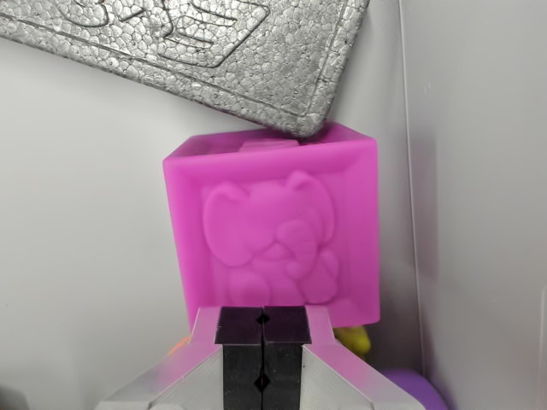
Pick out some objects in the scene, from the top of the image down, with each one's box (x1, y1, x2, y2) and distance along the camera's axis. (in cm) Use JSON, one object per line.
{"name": "pink toy block", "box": [164, 124, 379, 327], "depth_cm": 11.5}
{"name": "yellow object", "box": [333, 326, 371, 360], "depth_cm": 16.6}
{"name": "purple object", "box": [382, 369, 448, 410], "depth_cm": 15.1}

